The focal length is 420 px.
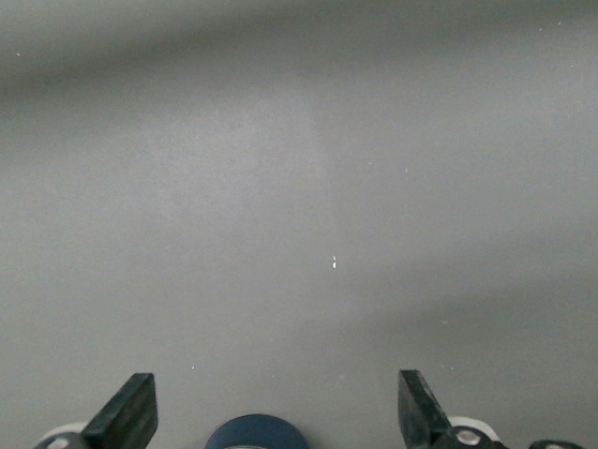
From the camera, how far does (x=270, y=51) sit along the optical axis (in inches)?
20.62

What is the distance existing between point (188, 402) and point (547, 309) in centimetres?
50.0

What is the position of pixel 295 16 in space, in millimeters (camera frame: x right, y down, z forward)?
(-4, -255, 519)

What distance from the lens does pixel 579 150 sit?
1.684ft

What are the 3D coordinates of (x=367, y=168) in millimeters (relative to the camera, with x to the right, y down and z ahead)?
(86, -70, 529)

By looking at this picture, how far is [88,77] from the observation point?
21.21 inches

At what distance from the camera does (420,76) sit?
0.517m

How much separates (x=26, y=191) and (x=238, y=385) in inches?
15.19

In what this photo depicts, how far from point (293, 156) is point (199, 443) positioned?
41.8cm

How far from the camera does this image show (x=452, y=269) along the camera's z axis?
53.4 centimetres

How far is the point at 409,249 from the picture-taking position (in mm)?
535

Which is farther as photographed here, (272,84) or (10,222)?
(10,222)

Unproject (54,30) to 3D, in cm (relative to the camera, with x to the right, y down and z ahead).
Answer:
(-31.0, -24.6, 53.6)

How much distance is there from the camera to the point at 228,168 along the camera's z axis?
539 mm

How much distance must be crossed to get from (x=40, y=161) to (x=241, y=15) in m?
0.323

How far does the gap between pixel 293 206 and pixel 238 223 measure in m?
0.075

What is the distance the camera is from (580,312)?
1.738 feet

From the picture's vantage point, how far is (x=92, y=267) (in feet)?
1.836

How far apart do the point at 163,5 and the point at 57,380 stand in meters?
0.524

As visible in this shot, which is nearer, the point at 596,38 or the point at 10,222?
the point at 596,38
